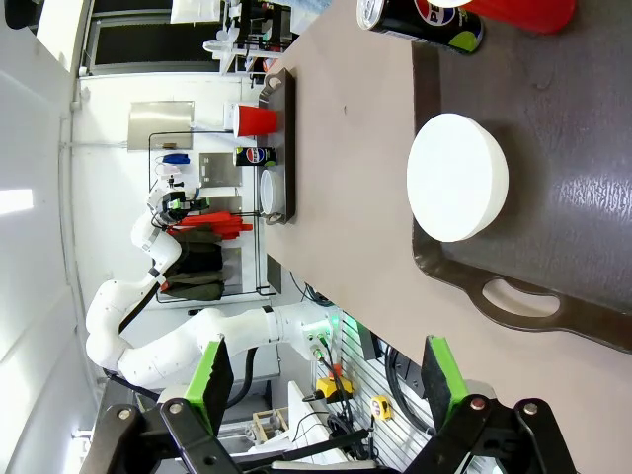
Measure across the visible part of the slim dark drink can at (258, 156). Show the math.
Physical size ≈ 11.7 cm
Opposite edges: (233, 156), (276, 156)
Size in the image = 276 - 233 = 43 px
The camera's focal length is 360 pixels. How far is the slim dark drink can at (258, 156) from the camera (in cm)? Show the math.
Depth = focal length * physical size / size in the image = 360 * 11.7 / 43 = 98.0 cm
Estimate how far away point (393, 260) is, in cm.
47.9
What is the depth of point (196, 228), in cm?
389.7
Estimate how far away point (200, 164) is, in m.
3.996
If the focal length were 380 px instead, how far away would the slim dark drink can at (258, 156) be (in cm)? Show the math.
Depth = focal length * physical size / size in the image = 380 * 11.7 / 43 = 103.4 cm
